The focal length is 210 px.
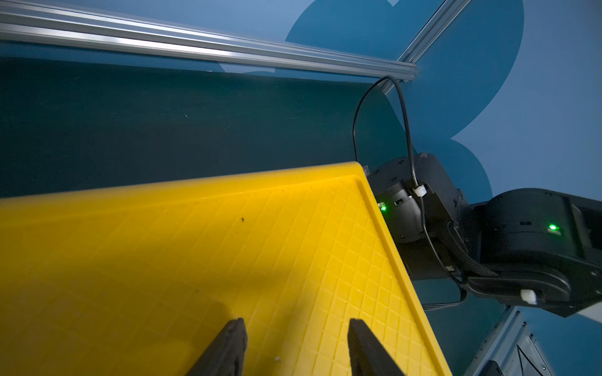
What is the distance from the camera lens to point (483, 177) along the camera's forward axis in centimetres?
56.7

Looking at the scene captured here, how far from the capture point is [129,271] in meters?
0.089

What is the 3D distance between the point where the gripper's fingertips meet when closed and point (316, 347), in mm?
24

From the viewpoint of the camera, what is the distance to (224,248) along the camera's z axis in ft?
0.356

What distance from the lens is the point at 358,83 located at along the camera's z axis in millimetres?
611

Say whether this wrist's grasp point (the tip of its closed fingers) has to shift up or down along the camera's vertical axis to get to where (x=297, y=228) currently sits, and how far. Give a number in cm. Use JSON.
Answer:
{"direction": "up", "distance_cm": 3.2}

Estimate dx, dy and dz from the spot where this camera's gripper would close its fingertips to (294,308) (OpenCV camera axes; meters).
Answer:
(-0.002, 0.004, 0.014)

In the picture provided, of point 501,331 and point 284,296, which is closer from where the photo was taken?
point 284,296

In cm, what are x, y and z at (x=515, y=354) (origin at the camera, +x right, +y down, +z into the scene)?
(51.1, 34.4, 49.0)

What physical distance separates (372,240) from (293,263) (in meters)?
0.062

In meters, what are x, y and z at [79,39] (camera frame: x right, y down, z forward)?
(-0.285, -0.193, 0.275)

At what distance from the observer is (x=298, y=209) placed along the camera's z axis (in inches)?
5.29

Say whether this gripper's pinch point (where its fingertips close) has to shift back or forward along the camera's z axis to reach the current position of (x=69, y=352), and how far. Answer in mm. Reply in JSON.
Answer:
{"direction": "back", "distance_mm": 22}

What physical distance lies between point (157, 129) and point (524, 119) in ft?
2.466

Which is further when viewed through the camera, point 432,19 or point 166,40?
point 432,19

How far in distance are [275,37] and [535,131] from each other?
60.4 centimetres

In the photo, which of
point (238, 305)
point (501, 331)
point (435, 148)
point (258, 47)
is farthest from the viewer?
point (435, 148)

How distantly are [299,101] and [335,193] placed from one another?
0.388 metres

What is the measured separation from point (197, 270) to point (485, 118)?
0.717m

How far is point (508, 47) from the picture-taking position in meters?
0.475

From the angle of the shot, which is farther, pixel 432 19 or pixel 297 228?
pixel 432 19

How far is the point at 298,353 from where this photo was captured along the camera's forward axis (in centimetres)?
10.1

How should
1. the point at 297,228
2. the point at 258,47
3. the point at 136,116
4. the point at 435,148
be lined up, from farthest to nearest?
the point at 435,148, the point at 258,47, the point at 136,116, the point at 297,228

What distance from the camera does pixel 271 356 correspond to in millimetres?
96

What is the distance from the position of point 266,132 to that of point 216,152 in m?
0.108

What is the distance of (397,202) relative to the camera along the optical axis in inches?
7.46

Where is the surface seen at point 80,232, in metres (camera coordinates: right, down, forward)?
(-0.091, 0.014, 0.088)
